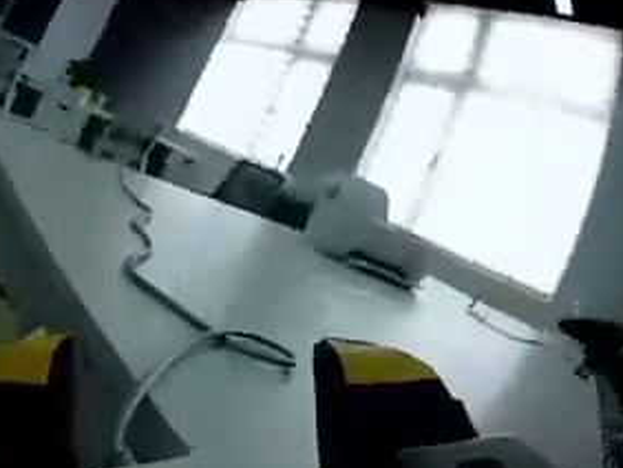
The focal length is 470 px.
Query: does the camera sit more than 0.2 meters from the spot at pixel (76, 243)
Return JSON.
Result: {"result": true}
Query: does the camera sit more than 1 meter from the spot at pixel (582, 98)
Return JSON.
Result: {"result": true}
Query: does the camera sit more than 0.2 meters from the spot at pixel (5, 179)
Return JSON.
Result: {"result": true}
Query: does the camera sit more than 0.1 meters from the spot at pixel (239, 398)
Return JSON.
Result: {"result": true}
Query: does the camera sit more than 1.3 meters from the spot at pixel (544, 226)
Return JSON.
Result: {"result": true}
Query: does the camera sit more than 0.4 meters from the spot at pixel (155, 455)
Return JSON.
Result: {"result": false}
